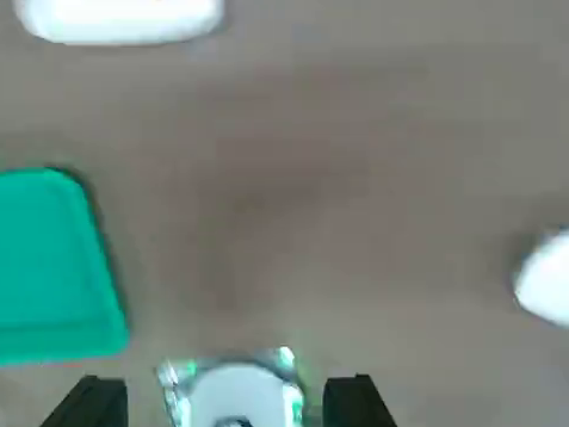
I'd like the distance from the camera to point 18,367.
620 mm.
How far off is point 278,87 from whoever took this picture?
477 mm.
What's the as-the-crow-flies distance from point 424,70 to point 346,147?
107 mm.
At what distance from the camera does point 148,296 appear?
581 mm.
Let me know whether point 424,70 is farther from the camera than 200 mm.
Yes.
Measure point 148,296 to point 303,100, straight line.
311 mm.
